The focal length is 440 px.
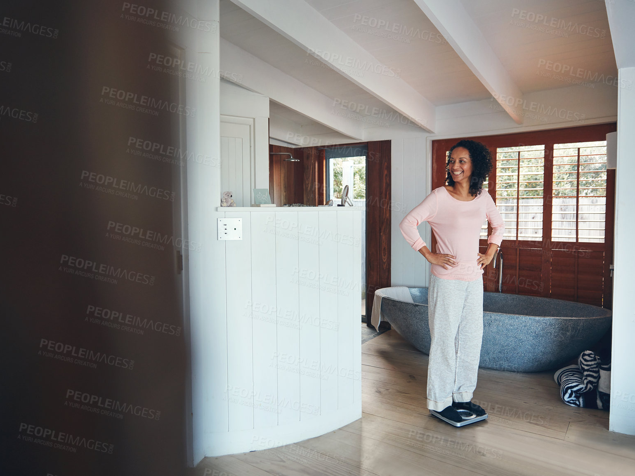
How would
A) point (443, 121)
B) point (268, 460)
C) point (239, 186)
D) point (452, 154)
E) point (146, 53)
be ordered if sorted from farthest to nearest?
point (443, 121) > point (239, 186) > point (452, 154) > point (268, 460) > point (146, 53)

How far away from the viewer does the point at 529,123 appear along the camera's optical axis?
358cm

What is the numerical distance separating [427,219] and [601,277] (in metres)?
2.01

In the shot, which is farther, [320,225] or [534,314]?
[534,314]

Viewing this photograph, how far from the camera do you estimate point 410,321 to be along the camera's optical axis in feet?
10.2

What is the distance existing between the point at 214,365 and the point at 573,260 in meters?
2.99

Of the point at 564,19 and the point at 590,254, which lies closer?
the point at 564,19

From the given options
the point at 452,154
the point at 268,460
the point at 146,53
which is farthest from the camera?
the point at 452,154

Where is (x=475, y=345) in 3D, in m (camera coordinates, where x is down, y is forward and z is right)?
(0.52, 2.14, 0.77)

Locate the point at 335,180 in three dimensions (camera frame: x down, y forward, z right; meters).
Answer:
(-0.60, 4.57, 0.19)

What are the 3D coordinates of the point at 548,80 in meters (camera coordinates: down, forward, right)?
(-1.16, 3.23, 1.70)

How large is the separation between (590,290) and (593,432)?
1654 mm

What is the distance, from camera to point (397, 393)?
98.8 inches

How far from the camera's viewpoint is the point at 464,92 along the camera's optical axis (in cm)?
353

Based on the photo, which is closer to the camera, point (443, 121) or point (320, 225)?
point (320, 225)

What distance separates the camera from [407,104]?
10.9 feet

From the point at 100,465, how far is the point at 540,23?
2698mm

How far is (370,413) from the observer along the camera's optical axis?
2.24 meters

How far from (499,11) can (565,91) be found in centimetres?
166

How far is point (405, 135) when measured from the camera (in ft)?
13.6

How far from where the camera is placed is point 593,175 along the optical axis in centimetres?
335

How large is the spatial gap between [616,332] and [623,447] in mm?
491

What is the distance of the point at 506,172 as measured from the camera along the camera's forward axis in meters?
3.72
